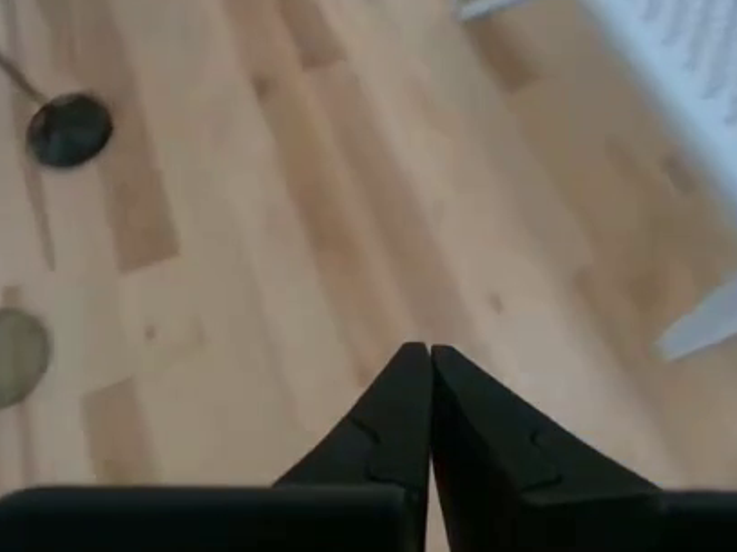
The distance from the camera to the point at (658,391) is 0.356 meters.
The point at (475,122) has a depth from the camera of 0.442 meters.
From the lens, the point at (547,395) is about 0.362 meters away.
The point at (344,393) appears at a camera distance of 0.376 meters.
Between the point at (573,312) and the point at (344,393), the distance is 0.156 meters.
